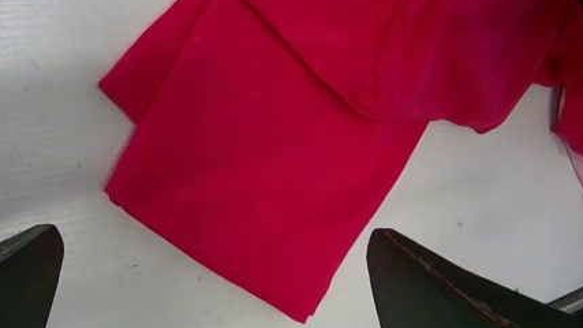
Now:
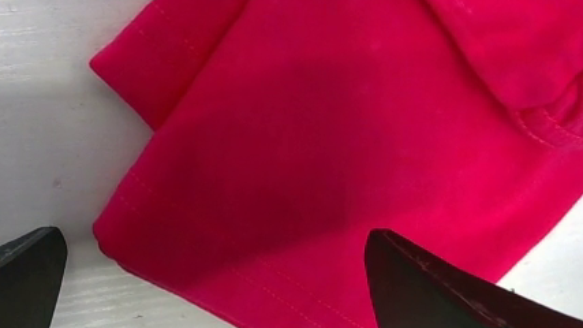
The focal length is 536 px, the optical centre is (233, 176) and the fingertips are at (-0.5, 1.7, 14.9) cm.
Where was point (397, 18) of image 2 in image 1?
[268, 49]
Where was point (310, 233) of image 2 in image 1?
[243, 190]
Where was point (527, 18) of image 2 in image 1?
[335, 40]
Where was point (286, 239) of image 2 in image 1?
[228, 195]
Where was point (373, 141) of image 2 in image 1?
[269, 125]
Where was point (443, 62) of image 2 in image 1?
[299, 73]
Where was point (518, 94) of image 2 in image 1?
[344, 85]
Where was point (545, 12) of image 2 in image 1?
[344, 36]
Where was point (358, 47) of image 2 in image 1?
[248, 67]
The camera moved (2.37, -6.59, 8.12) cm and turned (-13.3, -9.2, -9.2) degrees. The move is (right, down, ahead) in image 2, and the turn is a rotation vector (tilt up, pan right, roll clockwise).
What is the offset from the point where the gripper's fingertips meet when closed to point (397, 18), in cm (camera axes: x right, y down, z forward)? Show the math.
In image 1: (268, 49)
Lens distortion: small
With the camera's turn undone = (268, 49) rotated by (13.3, 9.2, 9.2) degrees = (397, -83)
Disparity in y = -83 - 18 = -101 px
Pixels from centre = -83 - 176 = -259 px
Depth = (focal length * move down - pixels from centre * move ahead) / disparity = (536 * (-6.59) - (-259) * 8.12) / (-101) = (-3532.24 - (-2103.08)) / (-101) = -1429.16 / (-101) = 14.2 cm
Right of the camera = (x - centre x) * depth / focal length = (397 - 233) * 14.2 / 536 = 4.3 cm
Down from the camera = (y - centre y) * depth / focal length = (18 - 176) * 14.2 / 536 = -4.2 cm
From the fingertips = (right, down, depth) - fingertips = (4.3, -4.2, 14.2) - (-0.5, 1.7, 14.9) = (4.8, -5.9, -0.7) cm
Between the fingers? no
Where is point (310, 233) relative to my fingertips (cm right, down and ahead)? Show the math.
In image 1: (243, 190)
Lens distortion: small
With the camera's turn undone = (243, 190) rotated by (13.3, 9.2, 9.2) degrees = (339, 72)
Disparity in y = 72 - 233 = -161 px
Pixels from centre = 72 - 176 = -104 px
Depth = (focal length * move down - pixels from centre * move ahead) / disparity = (536 * (-6.59) - (-104) * 8.12) / (-161) = (-3532.24 - (-844.48)) / (-161) = -2687.76 / (-161) = 16.7 cm
Right of the camera = (x - centre x) * depth / focal length = (310 - 233) * 16.7 / 536 = 2.4 cm
Down from the camera = (y - centre y) * depth / focal length = (233 - 176) * 16.7 / 536 = 1.8 cm
From the fingertips = (right, down, depth) - fingertips = (2.4, 1.8, 16.7) - (-0.5, 1.7, 14.9) = (2.9, 0.1, 1.8) cm
Between the fingers? maybe
